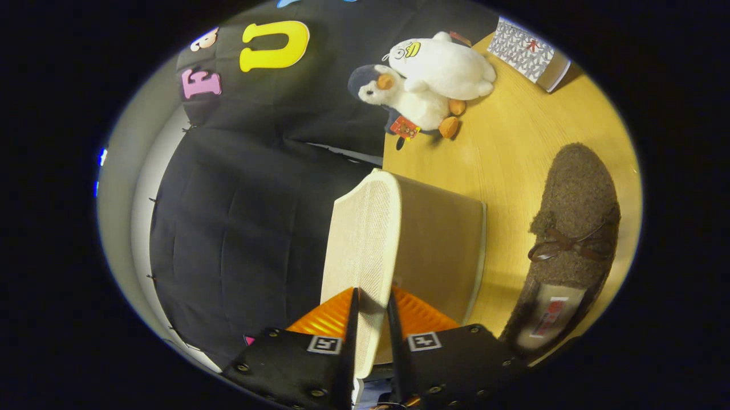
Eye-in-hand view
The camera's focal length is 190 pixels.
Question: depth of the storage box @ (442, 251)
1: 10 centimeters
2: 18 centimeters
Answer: 2

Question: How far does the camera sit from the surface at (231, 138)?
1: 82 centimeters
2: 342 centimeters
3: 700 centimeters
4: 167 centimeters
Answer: 1

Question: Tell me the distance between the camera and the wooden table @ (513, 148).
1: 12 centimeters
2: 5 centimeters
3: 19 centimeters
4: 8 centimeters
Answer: 3

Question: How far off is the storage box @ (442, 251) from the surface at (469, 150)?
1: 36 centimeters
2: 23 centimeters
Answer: 2

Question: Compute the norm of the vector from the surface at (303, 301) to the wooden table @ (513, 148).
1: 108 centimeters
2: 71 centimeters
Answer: 1

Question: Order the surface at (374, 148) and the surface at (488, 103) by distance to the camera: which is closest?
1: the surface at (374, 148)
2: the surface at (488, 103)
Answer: 2

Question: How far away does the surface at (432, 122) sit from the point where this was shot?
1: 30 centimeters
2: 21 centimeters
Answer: 1

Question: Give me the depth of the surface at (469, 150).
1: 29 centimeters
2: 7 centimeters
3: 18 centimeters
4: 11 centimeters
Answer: 1

